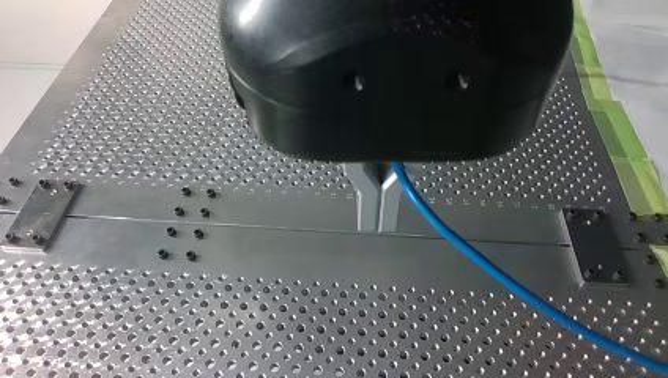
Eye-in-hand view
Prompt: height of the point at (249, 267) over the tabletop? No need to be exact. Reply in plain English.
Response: Its height is 0.00 m.

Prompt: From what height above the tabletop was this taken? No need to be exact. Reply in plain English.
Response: The camera is at 0.44 m.

